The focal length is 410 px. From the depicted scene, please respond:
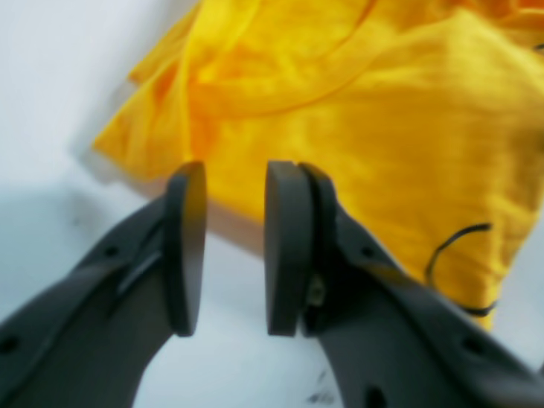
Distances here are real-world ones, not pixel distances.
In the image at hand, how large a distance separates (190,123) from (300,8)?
83mm

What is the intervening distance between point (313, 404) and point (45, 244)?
0.147 m

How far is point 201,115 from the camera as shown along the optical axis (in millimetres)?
189

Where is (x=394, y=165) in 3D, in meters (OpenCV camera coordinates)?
(0.058, -0.018, 0.199)

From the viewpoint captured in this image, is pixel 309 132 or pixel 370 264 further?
pixel 309 132

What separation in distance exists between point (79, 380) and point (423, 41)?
8.26 inches

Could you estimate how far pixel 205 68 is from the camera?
192 millimetres

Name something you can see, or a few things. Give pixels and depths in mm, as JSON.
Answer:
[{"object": "t-shirt", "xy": [394, 112], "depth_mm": 200}]

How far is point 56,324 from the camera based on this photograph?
2.41 inches

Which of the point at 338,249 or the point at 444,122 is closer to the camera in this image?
the point at 338,249

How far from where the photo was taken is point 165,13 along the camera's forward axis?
0.639ft

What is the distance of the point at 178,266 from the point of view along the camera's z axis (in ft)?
0.293

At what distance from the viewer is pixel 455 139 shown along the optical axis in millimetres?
197

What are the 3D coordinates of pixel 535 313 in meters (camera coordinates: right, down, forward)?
(0.149, 0.062, 0.237)

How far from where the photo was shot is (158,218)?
9.3 centimetres

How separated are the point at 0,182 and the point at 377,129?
17.4cm

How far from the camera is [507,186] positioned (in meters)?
0.197
